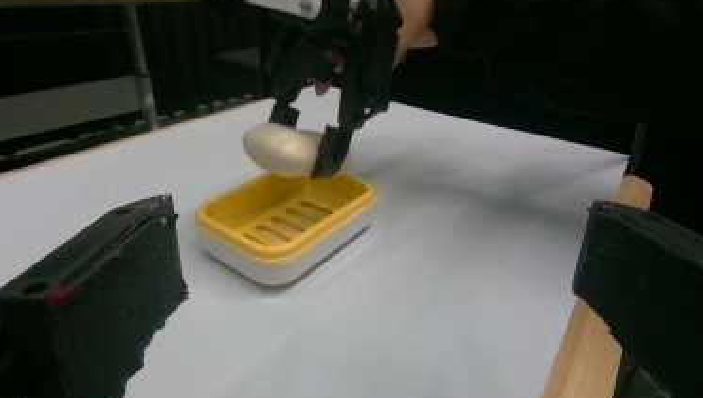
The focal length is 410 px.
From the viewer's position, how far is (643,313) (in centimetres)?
7.7

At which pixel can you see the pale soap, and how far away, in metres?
(287, 150), 0.265 metres

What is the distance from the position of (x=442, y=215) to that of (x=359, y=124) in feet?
0.464

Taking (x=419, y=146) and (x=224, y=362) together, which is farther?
(x=419, y=146)

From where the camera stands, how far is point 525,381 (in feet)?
0.738

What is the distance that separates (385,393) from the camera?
21.3cm

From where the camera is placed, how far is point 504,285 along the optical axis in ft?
0.969

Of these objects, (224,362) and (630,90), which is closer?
(224,362)

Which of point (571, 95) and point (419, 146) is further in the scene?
point (419, 146)

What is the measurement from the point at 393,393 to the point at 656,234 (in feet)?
0.560

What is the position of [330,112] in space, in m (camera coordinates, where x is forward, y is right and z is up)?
(0.627, -0.032, 0.132)

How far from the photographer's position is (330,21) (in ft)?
0.772

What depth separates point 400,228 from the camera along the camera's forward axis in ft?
1.167

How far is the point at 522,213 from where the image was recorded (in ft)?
1.274

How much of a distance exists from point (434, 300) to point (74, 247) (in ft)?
0.796

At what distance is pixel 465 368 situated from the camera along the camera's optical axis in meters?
0.230

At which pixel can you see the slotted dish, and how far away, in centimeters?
(285, 226), 32.8 centimeters

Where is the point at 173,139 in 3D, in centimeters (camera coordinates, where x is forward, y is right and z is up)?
(51.0, -22.5, 7.6)

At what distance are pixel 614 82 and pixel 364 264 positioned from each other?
9.08 inches
